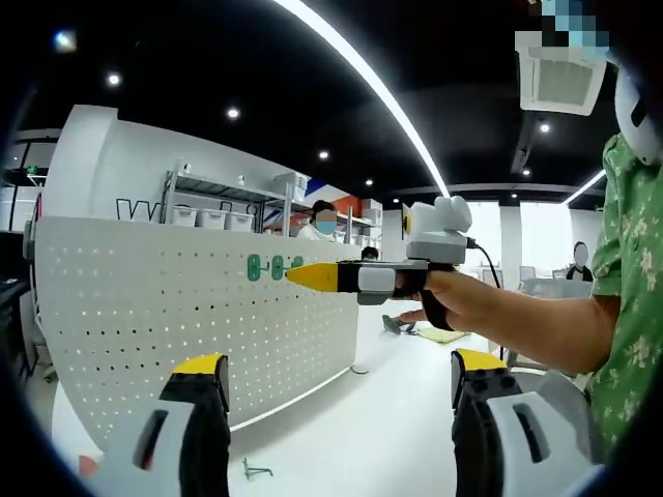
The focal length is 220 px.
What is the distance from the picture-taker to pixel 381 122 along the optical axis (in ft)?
8.703

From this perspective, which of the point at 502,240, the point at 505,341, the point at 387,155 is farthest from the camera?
the point at 502,240

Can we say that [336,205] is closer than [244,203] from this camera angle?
No

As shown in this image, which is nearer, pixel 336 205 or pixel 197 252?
pixel 197 252

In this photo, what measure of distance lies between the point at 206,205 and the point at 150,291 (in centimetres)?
268.3

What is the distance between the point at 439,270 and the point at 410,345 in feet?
2.287

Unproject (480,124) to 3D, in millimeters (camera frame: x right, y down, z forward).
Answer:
(2055, -1852, 2232)

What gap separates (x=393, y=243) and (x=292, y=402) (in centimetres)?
605.7

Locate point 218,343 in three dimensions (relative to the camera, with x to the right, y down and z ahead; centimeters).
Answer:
(-18.6, 14.0, 28.8)

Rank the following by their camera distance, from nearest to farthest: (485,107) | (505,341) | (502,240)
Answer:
(505,341) < (485,107) < (502,240)

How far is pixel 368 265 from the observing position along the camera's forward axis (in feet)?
0.642

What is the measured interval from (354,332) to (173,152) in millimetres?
2832

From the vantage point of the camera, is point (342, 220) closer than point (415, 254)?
No

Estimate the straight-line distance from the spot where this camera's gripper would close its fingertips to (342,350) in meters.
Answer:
0.494

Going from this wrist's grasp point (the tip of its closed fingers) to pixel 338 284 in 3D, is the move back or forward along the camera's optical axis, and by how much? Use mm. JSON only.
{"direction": "forward", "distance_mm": 72}

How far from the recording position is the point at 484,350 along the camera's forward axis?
2.095ft

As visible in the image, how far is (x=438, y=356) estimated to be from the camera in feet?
2.137

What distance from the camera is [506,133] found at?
2185mm

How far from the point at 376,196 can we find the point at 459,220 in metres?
5.751

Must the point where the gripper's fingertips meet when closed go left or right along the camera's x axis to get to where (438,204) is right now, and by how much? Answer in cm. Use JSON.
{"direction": "right", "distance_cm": 10.8}

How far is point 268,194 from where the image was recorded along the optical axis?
2544 mm

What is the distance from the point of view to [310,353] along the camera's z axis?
46.2cm

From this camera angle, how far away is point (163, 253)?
0.730ft

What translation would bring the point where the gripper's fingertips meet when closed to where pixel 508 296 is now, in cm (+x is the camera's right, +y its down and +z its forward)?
(19.1, -0.4, 6.0)

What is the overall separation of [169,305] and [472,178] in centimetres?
531.6

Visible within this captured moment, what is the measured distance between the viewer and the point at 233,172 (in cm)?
268.2

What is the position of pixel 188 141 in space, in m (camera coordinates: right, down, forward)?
(-1.899, -1.439, 2.049)
